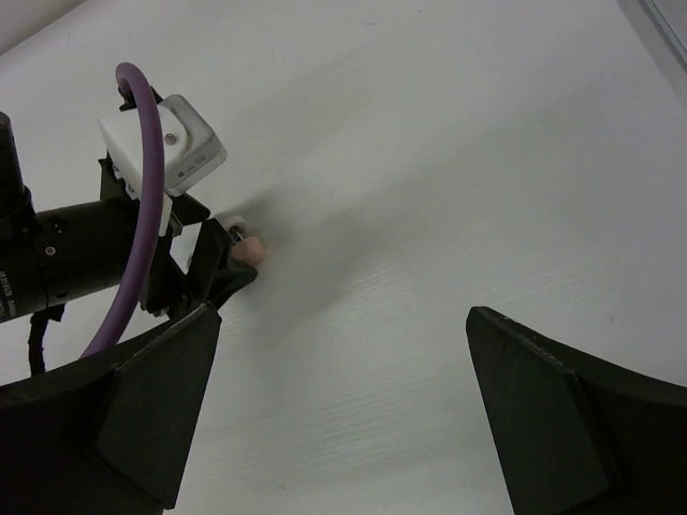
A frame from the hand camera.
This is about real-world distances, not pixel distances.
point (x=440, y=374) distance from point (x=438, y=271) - 7.6 cm.
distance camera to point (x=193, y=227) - 40.7 cm.
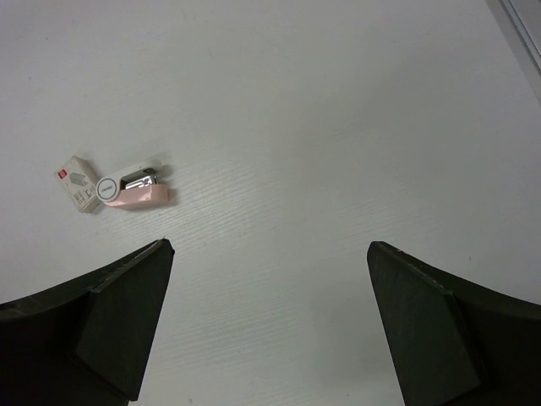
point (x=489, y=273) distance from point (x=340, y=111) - 18.4 cm.
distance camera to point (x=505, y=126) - 27.7 cm.
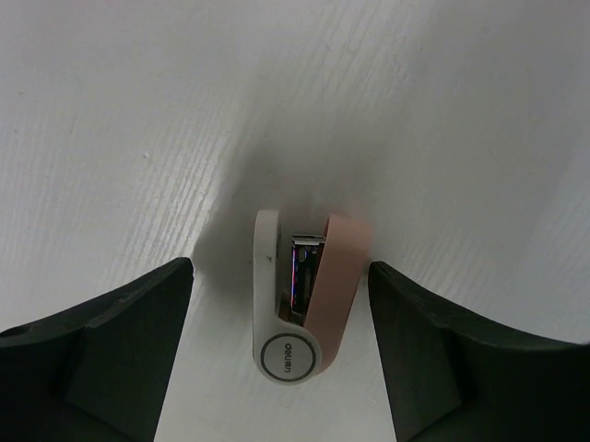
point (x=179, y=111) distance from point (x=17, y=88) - 6.5 cm.
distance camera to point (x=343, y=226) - 13.5 cm.
